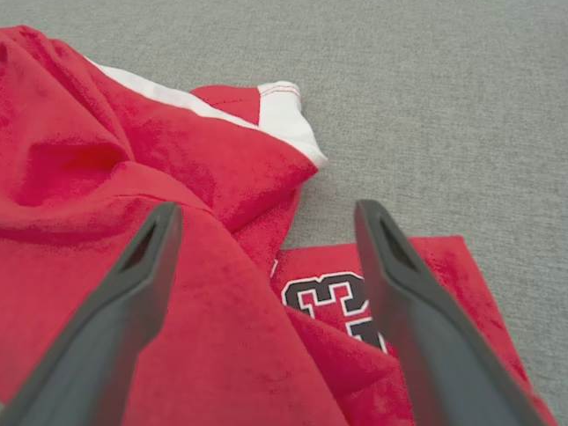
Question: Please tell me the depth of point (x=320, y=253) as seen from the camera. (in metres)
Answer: about 0.183 metres

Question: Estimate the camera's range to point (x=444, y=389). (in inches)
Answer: about 2.7 inches

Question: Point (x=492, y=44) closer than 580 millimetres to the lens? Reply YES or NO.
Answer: YES

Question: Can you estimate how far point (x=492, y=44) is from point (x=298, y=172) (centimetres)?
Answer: about 18.8 centimetres

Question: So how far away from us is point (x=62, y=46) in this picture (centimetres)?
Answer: about 21.5 centimetres

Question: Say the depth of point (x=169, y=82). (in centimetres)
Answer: about 26.3 centimetres

